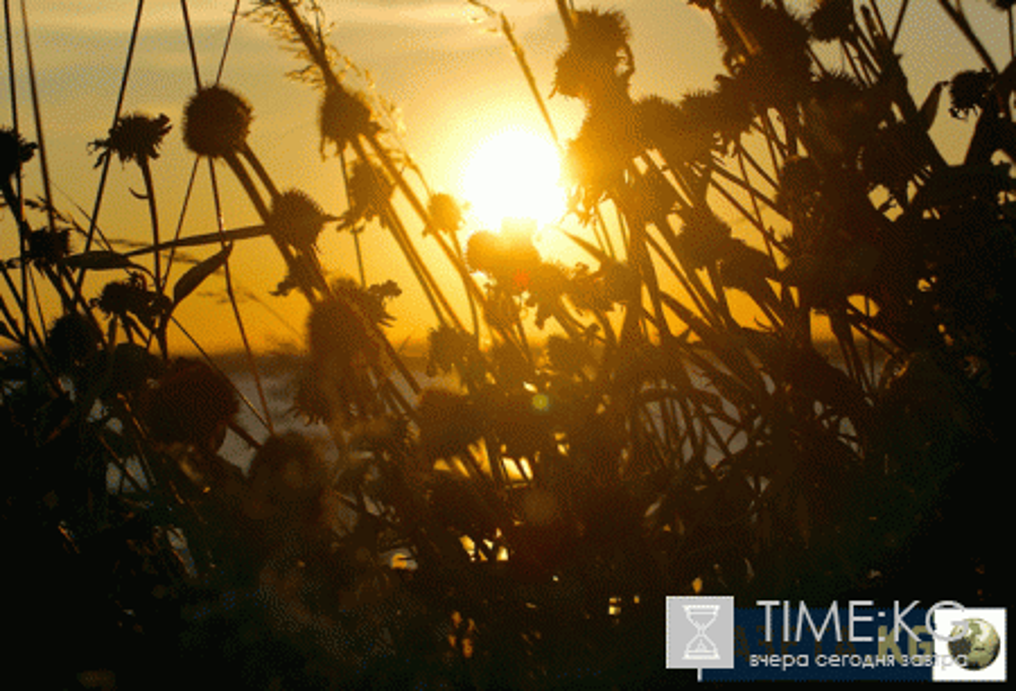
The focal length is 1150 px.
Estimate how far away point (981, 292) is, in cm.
35.3
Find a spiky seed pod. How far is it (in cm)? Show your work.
Location: (190, 405)
Edge pixels: (145, 421), (233, 391)
Span in the image = √((233 − 145)² + (421 − 391)²) = 93 px
Real span ≈ 3.4 cm
Distance = focal length × real span / span in the image = 1150 × 3.4 / 93 = 42.0 cm
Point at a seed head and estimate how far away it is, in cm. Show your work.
Location: (215, 120)
Edge pixels: (195, 152), (235, 93)
Span in the image = √((235 − 195)² + (152 − 93)²) = 71 px
Real span ≈ 2.5 cm
Distance = focal length × real span / span in the image = 1150 × 2.5 / 71 = 40.5 cm
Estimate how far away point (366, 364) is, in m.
0.38
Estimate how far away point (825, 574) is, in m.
0.36
